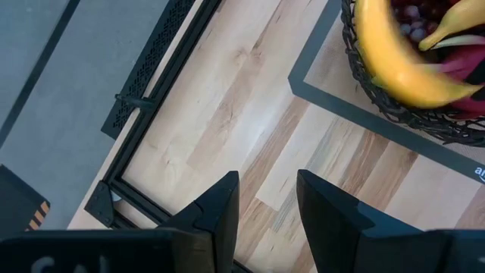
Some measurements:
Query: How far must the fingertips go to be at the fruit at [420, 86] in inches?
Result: 10.3
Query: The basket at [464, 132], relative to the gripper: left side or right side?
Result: right
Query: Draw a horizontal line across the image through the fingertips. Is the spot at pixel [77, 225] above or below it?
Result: below
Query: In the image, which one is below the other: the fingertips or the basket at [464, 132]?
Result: the fingertips
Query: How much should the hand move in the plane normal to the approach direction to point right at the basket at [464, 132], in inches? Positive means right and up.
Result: (9.4, -1.2)
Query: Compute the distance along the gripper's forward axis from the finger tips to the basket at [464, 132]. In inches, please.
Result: 6.5
